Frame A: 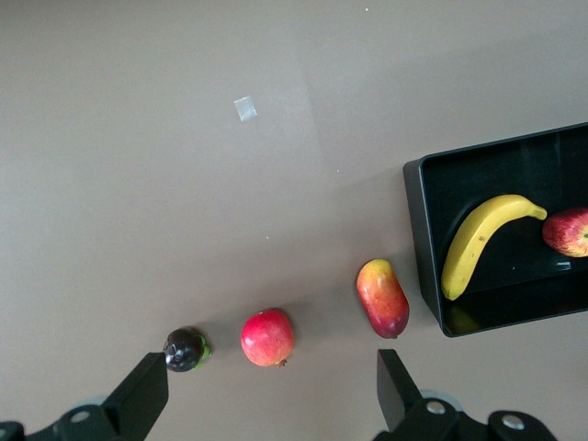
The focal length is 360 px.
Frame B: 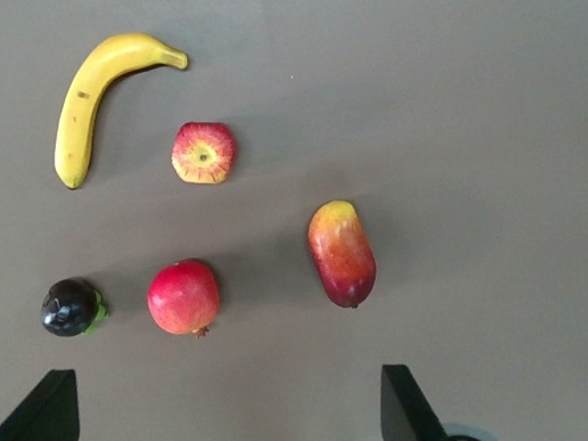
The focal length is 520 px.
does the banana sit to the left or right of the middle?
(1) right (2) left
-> (2)
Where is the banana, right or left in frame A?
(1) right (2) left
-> (1)
